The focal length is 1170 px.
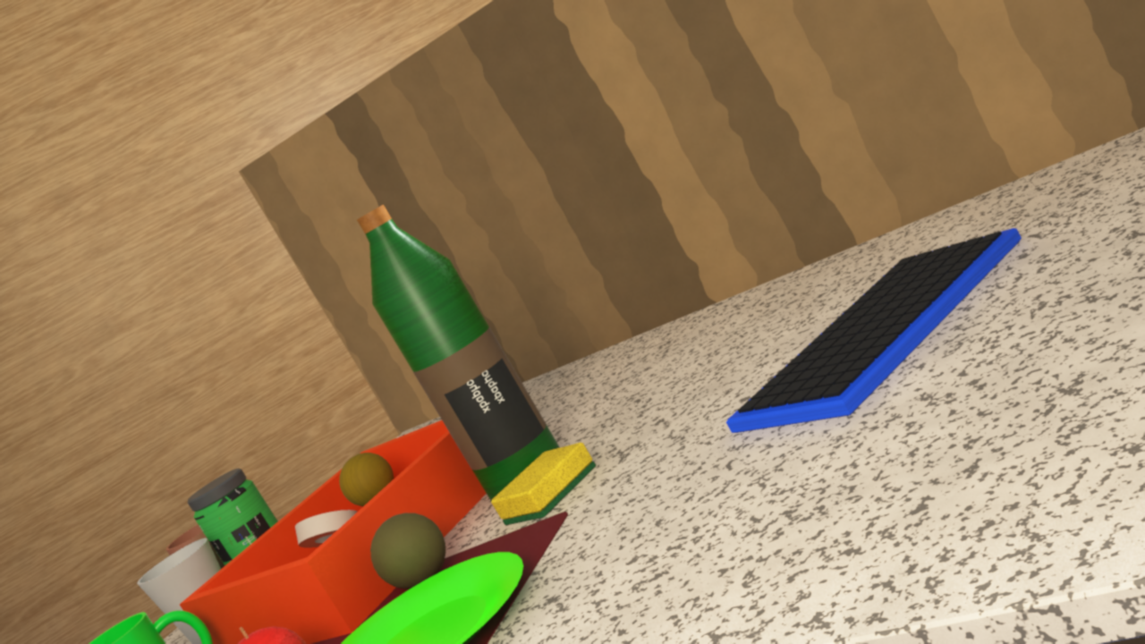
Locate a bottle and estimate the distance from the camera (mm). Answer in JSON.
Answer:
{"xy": [453, 355], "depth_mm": 1120}

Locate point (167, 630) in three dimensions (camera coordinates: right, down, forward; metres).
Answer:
(-1.134, 0.864, 3.269)

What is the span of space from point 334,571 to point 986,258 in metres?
0.63

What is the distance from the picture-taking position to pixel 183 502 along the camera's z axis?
328.4 cm

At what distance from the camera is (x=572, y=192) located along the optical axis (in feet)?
4.93

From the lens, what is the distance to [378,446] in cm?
134.1

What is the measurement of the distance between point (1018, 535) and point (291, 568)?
64.7 cm

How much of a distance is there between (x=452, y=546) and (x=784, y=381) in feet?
1.18

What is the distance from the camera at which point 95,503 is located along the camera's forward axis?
3211 mm

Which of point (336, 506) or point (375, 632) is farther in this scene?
point (336, 506)

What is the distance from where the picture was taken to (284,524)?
48.70 inches

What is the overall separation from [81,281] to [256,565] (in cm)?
228.3

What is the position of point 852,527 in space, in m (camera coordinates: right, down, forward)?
(0.171, 0.125, 0.709)

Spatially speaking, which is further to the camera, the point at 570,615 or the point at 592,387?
the point at 592,387

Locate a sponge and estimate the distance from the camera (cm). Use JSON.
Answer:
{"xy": [543, 484], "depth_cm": 105.1}

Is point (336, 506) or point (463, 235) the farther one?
point (463, 235)

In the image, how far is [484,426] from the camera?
1132 mm

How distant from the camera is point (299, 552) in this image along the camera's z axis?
4.066 ft

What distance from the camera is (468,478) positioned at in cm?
120.0
